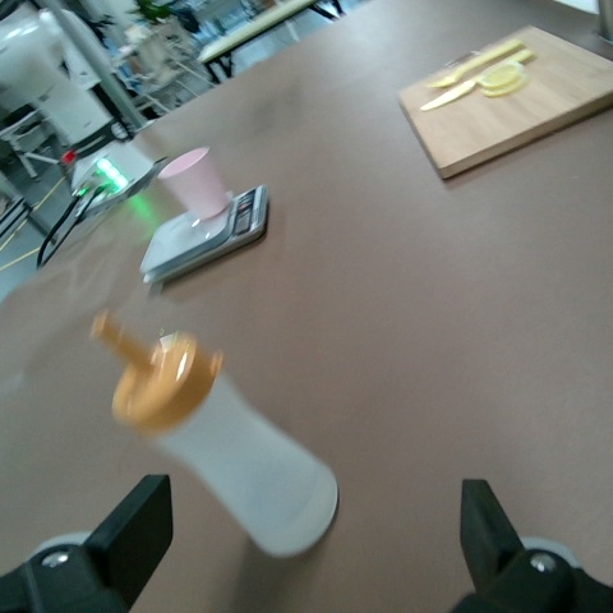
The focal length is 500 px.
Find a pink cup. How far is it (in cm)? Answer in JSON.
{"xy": [192, 179], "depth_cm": 68.8}
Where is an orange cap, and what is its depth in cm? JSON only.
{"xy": [166, 382], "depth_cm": 25.0}
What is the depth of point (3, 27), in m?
1.002
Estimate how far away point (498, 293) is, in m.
0.421
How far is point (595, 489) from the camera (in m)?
0.277
